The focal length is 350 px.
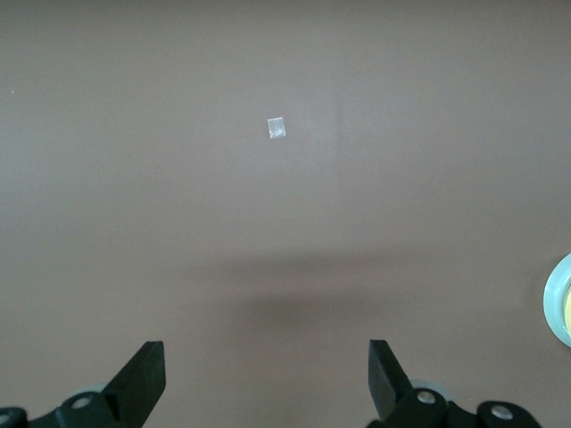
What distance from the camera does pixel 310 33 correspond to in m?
0.51

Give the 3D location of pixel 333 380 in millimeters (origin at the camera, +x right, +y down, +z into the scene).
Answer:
(74, 269, 570)

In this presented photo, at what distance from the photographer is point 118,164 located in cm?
54.6

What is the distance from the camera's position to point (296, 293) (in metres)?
0.56

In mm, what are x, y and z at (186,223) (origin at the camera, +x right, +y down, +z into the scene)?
(-163, 9, 552)

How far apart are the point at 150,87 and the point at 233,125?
0.461 ft

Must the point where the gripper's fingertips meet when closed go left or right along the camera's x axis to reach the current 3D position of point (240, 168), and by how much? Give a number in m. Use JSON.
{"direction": "left", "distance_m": 0.064}

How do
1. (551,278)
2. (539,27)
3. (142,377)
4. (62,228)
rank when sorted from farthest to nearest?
1. (62,228)
2. (551,278)
3. (539,27)
4. (142,377)

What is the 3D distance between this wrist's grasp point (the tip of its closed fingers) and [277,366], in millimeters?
448

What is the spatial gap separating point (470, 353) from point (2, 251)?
79.0 cm

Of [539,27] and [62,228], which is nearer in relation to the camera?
[539,27]

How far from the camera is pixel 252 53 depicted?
1.685ft

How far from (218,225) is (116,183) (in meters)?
0.18

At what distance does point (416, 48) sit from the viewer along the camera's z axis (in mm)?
501

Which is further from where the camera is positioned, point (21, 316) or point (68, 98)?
point (21, 316)

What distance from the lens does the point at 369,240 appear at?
53.9 cm

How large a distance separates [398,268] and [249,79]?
370mm

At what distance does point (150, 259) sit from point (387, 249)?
1.250ft

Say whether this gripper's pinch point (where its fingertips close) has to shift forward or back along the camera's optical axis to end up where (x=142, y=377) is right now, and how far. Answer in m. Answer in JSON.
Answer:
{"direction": "back", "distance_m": 0.036}

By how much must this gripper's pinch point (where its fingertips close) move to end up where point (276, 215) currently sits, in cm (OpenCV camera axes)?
(-0.9, -6.6, 37.8)

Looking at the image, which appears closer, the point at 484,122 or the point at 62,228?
the point at 484,122

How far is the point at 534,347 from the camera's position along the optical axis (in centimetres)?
54.6

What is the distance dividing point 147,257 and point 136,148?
0.17 meters

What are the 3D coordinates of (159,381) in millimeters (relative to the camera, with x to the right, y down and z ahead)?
(-55, 69, 145)

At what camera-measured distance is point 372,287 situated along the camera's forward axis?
54.8 centimetres

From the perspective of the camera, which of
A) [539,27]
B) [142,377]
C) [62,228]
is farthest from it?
[62,228]

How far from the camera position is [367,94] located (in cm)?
51.3
